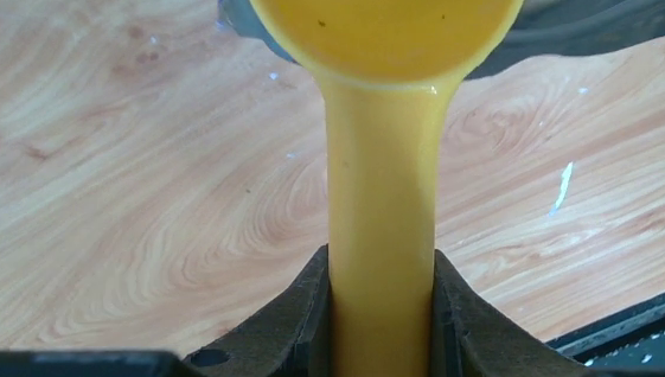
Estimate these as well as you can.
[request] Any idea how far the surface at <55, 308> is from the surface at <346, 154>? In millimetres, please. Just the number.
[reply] 260
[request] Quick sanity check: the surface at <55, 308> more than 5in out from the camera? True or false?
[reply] true
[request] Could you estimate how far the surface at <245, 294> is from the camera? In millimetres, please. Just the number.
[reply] 298
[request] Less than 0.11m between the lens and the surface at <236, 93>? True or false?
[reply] false
